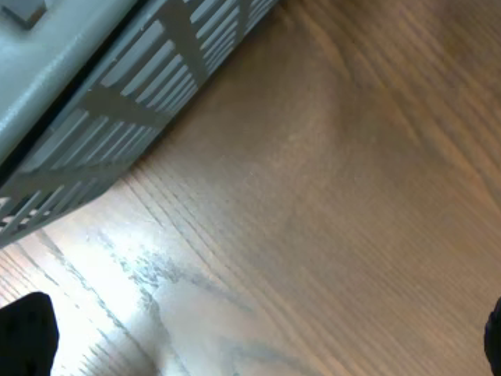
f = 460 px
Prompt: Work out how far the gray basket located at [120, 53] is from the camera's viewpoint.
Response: From where the picture was taken, the gray basket is about 12.9 cm away.

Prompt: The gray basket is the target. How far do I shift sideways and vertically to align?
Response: Depth aside, aligning with the gray basket needs a move of 4.1 cm left and 4.3 cm up.

